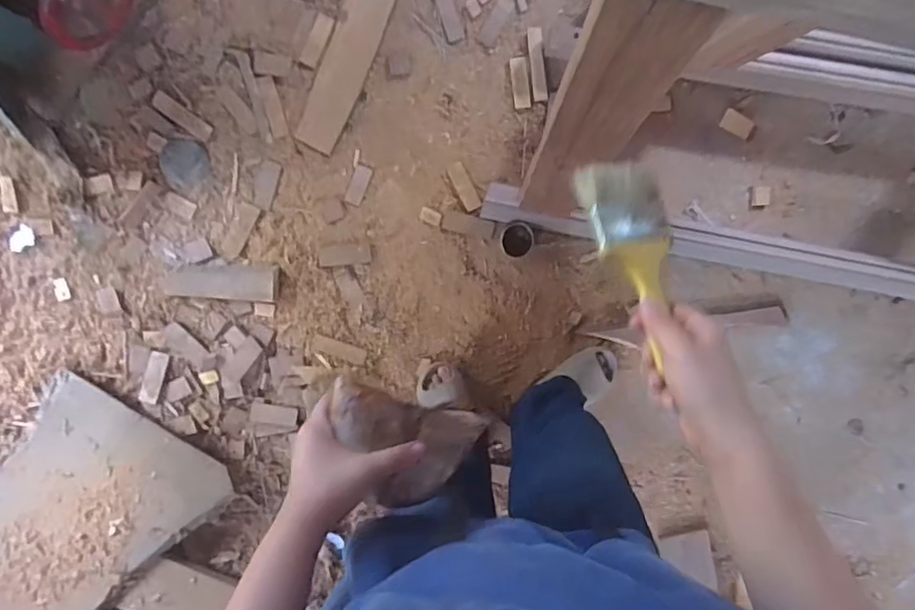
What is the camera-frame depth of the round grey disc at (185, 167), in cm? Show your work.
Edge pixels: (186, 138), (186, 196)
Actual size parallel to the image plane: about 12.8 cm
Size in pixels = 196 - 138 = 58 px
Focal length: about 560 px
Distance from the camera = focal length * actual size / size in pixels = 560 * 12.8 / 58 = 123.6 cm
